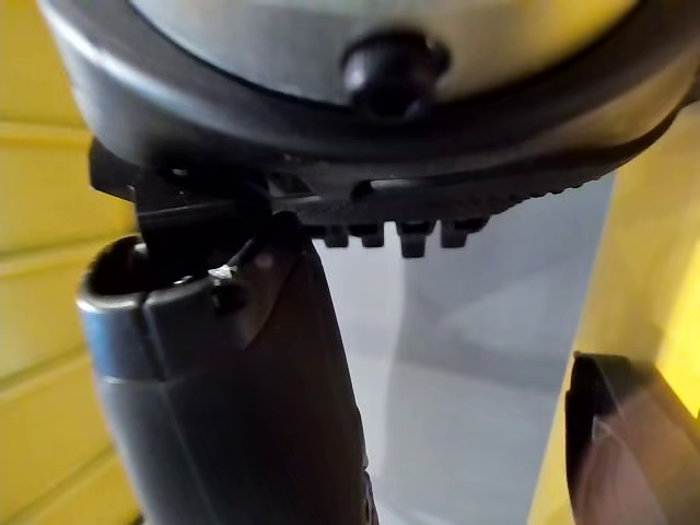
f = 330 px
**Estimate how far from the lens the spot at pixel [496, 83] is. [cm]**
~5.8 cm.

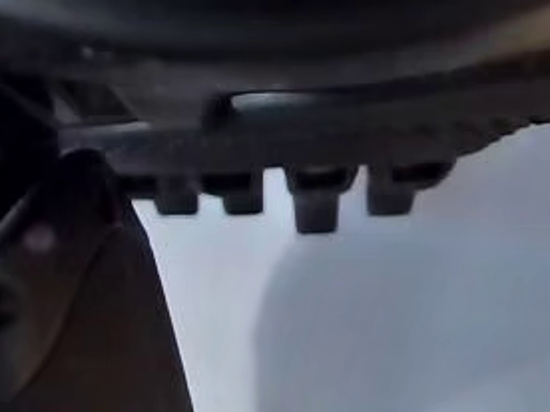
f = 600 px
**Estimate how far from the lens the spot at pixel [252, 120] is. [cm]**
~6.4 cm.

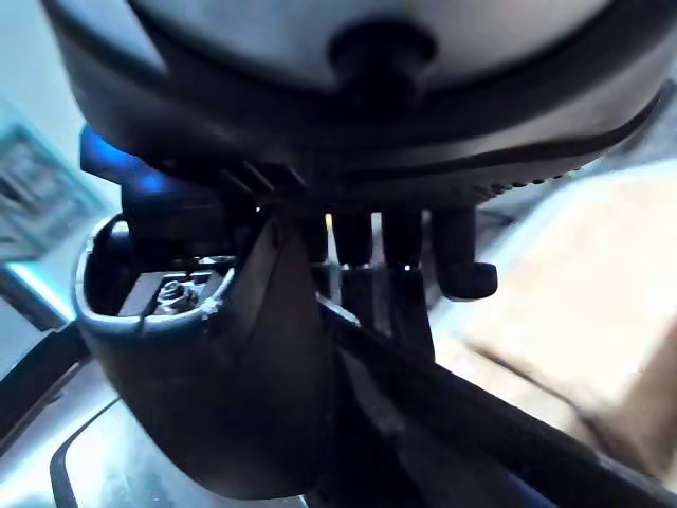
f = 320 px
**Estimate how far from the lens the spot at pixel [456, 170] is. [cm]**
~6.3 cm.

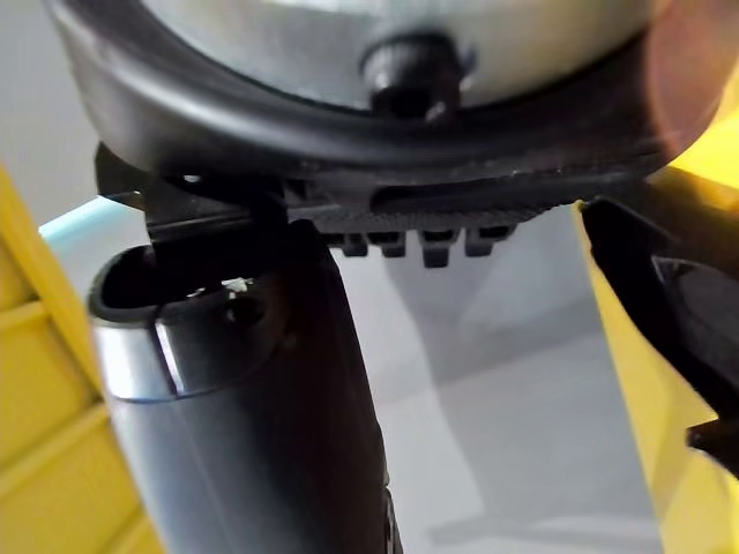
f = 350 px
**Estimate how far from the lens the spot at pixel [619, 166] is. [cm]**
~6.1 cm.

